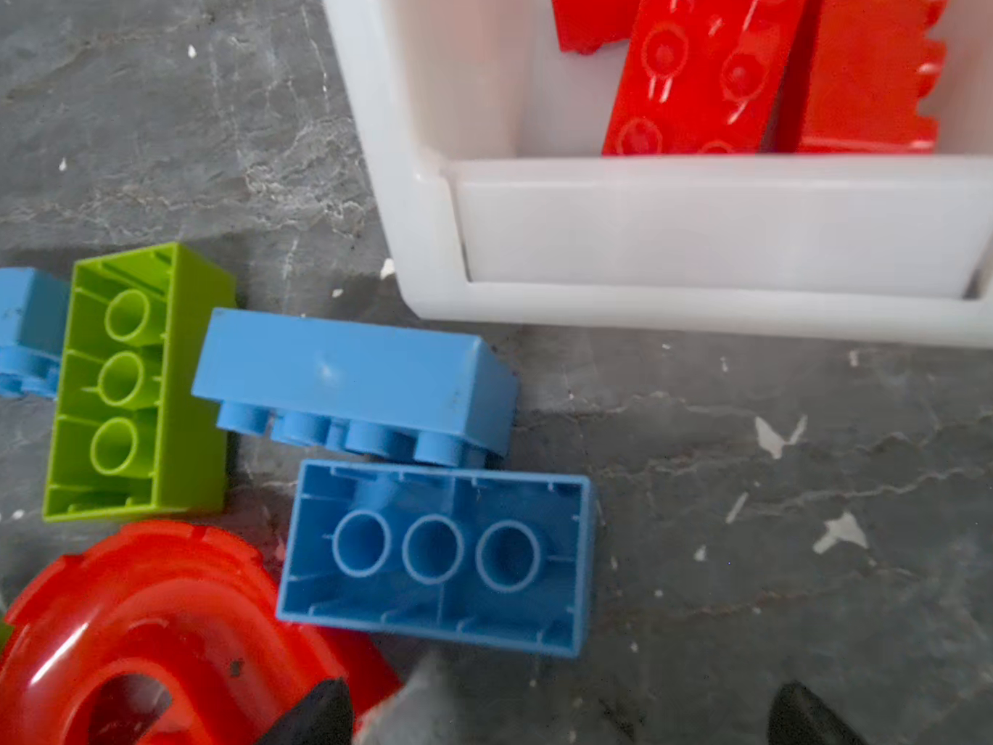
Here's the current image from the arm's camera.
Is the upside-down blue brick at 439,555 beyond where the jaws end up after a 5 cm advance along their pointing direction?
nope

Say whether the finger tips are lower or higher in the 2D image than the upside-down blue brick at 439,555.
lower

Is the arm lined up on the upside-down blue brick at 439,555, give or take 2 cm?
nope

